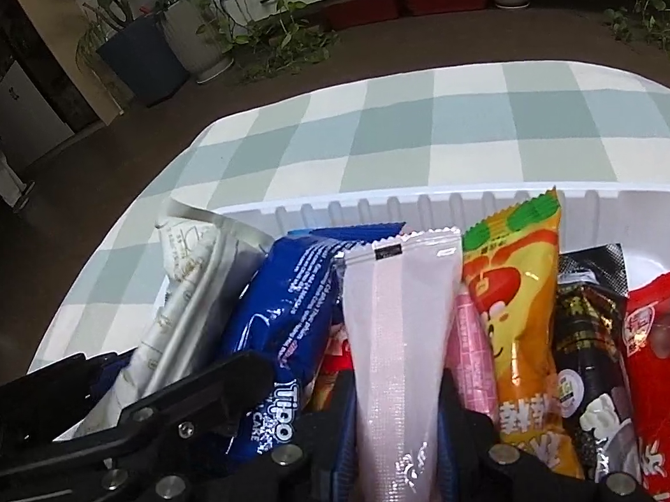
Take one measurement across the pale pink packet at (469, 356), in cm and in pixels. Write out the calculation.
True size ~ 1.3 cm
Edge pixels: (446, 360), (491, 354)
Size in pixels = sqrt((491 - 446)**2 + (360 - 354)**2) = 45 px
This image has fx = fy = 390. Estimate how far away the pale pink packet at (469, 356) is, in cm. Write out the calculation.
Depth = focal length * true size / size in pixels = 390 * 1.3 / 45 = 11.3 cm
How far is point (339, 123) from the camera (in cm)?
28.4
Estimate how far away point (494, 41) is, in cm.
122.9
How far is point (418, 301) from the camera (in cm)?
11.7
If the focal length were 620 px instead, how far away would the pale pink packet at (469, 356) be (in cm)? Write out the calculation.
Depth = focal length * true size / size in pixels = 620 * 1.3 / 45 = 17.9 cm
